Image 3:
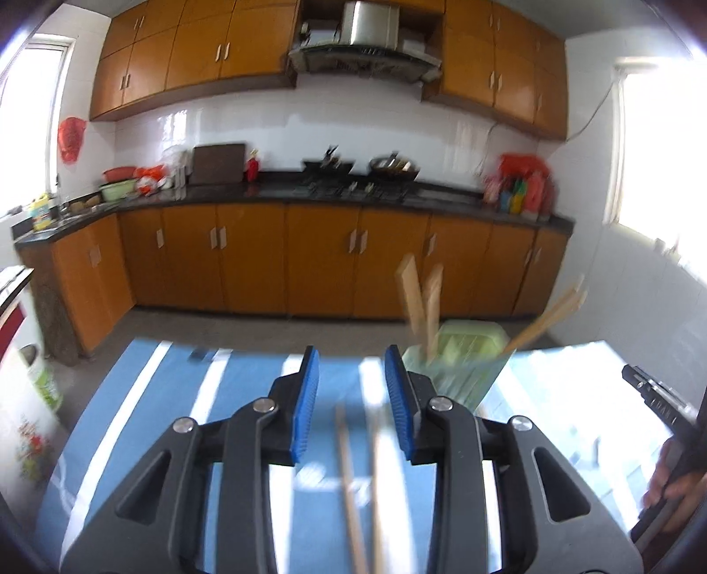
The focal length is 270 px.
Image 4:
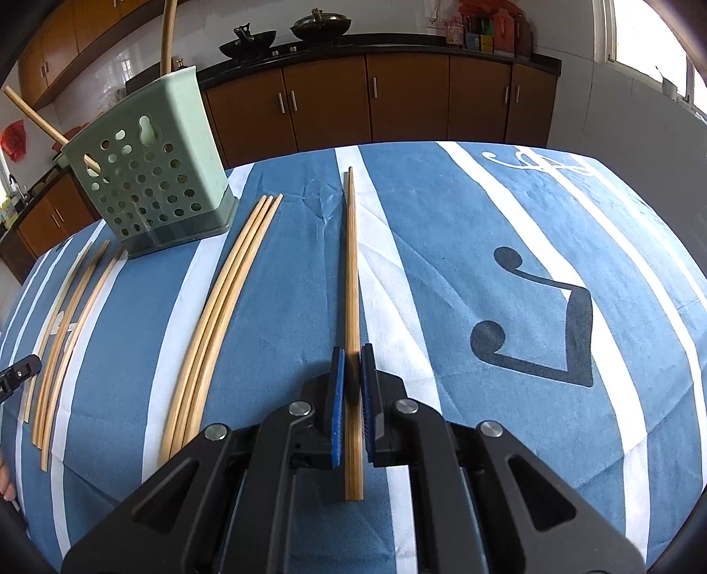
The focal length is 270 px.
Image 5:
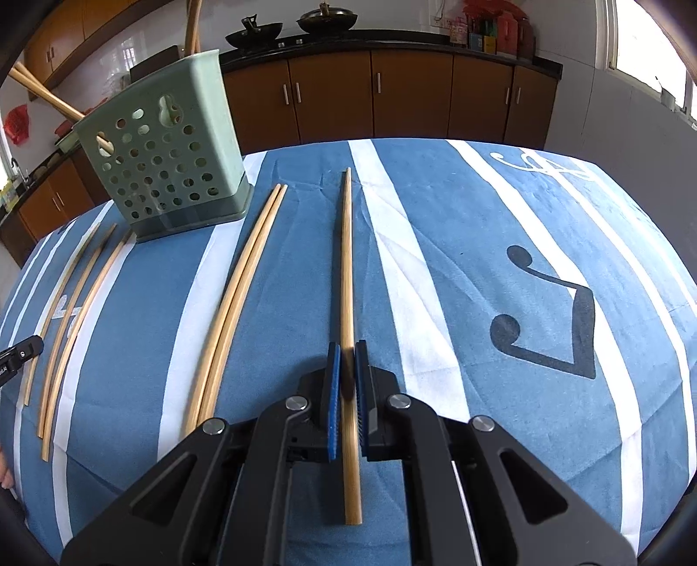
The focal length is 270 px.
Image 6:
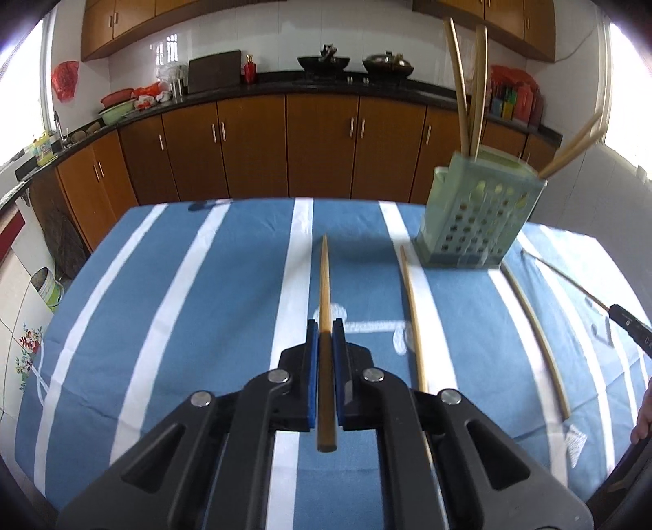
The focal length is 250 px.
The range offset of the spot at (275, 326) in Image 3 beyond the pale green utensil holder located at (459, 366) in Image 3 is 1.27 m.
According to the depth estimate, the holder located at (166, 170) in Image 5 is 0.16 m from the camera.
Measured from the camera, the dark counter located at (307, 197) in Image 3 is 1.26 m away.
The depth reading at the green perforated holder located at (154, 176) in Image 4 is 0.15 m.
